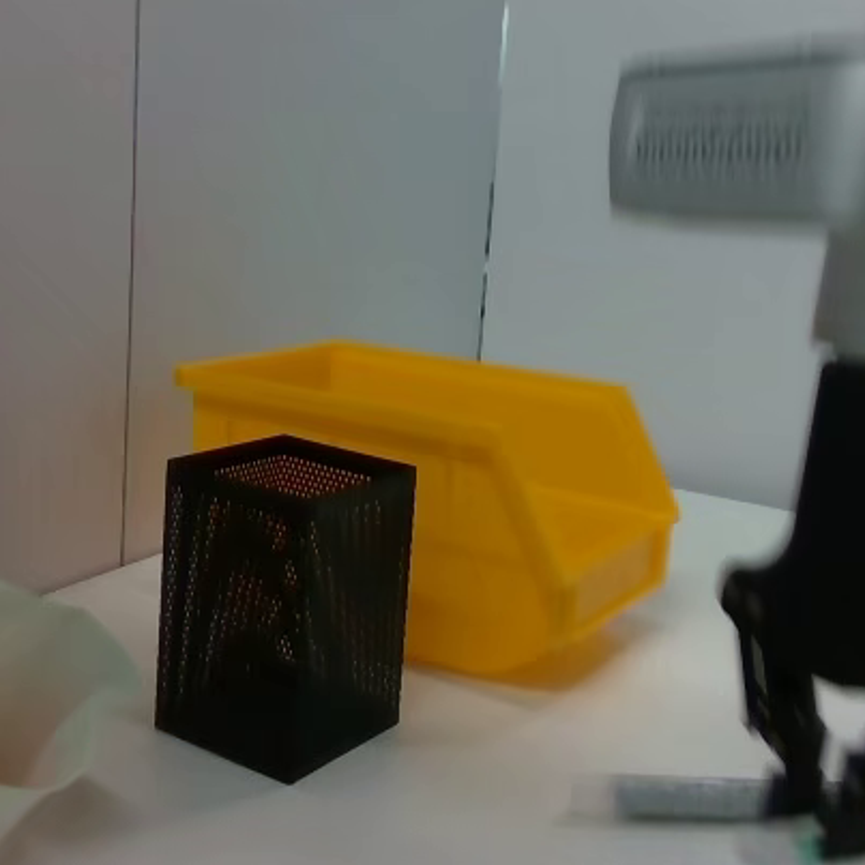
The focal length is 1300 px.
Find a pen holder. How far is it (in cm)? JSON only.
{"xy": [282, 599], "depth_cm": 47.7}
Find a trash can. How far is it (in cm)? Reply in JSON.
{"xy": [443, 505], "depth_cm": 57.6}
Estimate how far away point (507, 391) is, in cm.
68.9
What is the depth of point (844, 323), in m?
0.38
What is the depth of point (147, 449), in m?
0.71
